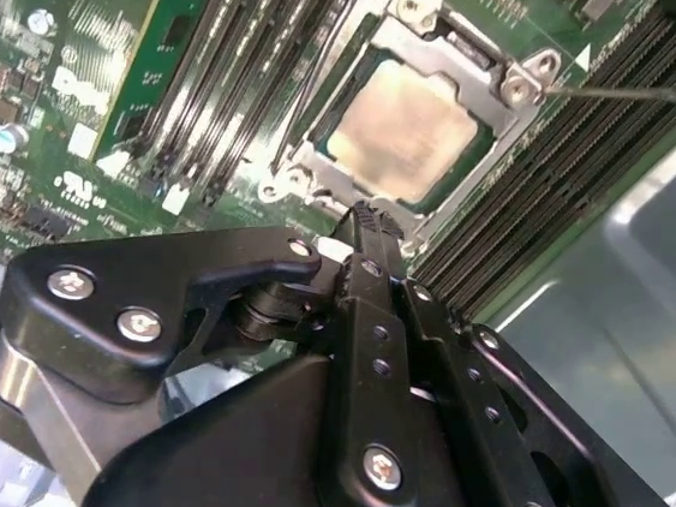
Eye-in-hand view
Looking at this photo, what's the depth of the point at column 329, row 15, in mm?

155

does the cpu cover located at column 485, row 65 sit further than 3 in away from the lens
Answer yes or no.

Yes.

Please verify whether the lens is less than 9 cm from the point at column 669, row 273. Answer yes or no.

No.

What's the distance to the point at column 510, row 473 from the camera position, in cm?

7

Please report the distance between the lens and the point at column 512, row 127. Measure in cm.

17

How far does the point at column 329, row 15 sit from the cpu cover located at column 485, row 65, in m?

0.05

